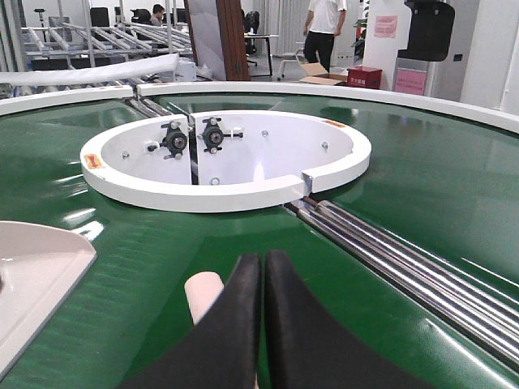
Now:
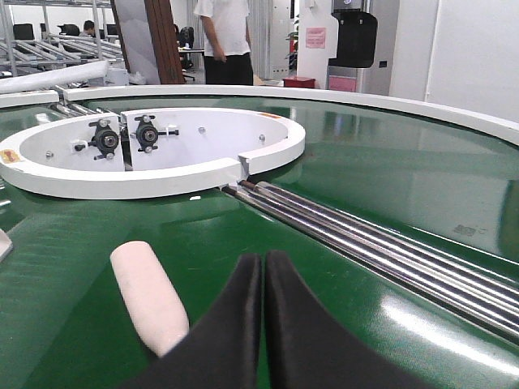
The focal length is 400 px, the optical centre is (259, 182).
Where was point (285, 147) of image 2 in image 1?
[350, 165]
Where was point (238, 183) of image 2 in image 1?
[300, 199]
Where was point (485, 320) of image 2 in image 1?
out of view
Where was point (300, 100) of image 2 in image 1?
[365, 101]
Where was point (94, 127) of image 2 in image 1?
[165, 129]
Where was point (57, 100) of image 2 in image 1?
[131, 94]
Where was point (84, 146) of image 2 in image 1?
[156, 147]
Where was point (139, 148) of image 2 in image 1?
[205, 149]
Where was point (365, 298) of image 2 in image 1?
[426, 348]
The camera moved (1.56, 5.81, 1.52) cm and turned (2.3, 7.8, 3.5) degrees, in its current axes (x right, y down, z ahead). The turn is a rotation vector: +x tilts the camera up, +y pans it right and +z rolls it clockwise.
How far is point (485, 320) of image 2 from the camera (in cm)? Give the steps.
Same point in image 1: out of view, so can't triangulate
Estimated depth ≈ 37.9 cm
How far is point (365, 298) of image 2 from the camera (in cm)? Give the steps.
Same point in image 1: (426, 348)
Lens distortion: small
Without the rotation = (426, 348) rotated by (-2.3, -7.8, -3.5) degrees = (377, 350)
Disparity in y = 350 - 298 = 52 px
Pixels from centre = 350 - 182 = 168 px
Depth = (focal length × move down - pixels from centre × move ahead) / disparity = (400 × 5.81 - 168 × 1.52) / 52 = (2324 - 255.36) / 52 = 2068.64 / 52 = 39.8 cm
